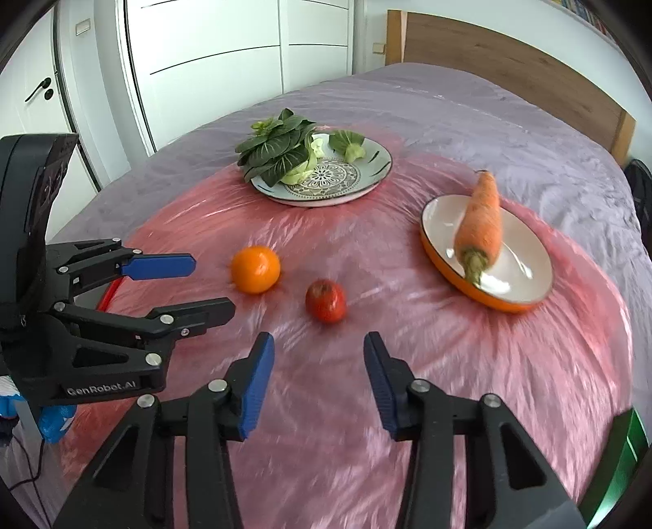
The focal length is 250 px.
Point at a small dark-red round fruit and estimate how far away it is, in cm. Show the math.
Position in the image: (326, 301)
Opposite edges: (326, 279), (326, 324)
Size in pixels = 324 - 279 = 45 px
Real size ≈ 3.3 cm
Depth = focal length × real size / size in pixels = 250 × 3.3 / 45 = 18.3 cm
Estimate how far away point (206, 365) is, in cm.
16.0
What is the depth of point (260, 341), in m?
0.11
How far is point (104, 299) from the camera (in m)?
0.20
